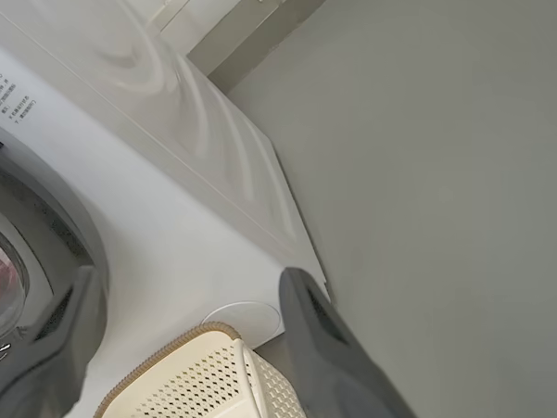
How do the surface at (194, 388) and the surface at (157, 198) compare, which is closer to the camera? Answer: the surface at (157, 198)
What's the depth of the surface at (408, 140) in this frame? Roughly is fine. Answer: 72 cm
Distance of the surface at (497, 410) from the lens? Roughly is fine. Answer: 47 cm
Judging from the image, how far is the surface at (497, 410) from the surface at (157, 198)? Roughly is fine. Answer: 37 cm
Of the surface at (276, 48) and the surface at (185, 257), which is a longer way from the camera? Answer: the surface at (276, 48)
